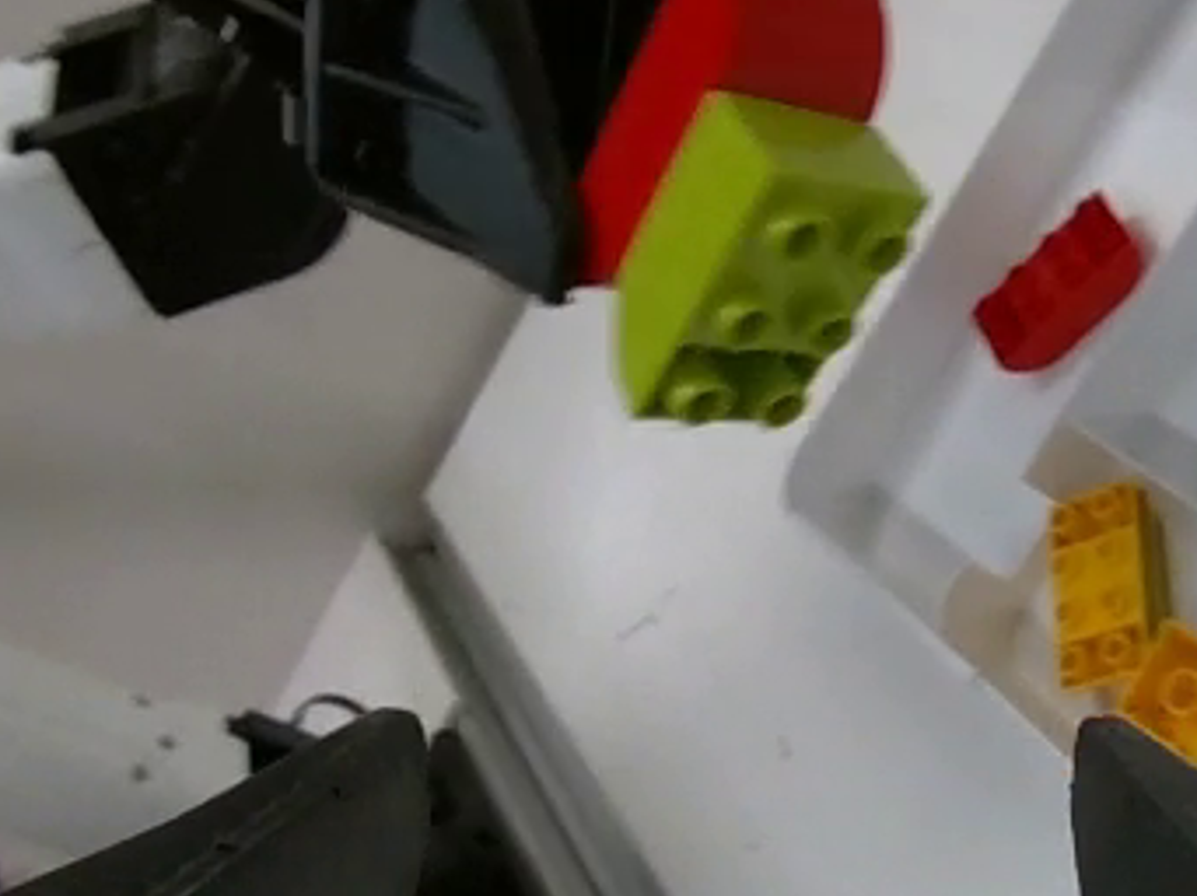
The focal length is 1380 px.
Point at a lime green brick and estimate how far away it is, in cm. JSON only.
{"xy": [785, 208], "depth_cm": 19.1}
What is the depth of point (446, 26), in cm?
23.2
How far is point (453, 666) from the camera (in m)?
0.738
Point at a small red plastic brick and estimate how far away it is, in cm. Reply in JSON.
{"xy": [1090, 260], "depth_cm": 46.9}
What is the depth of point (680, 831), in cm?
57.1
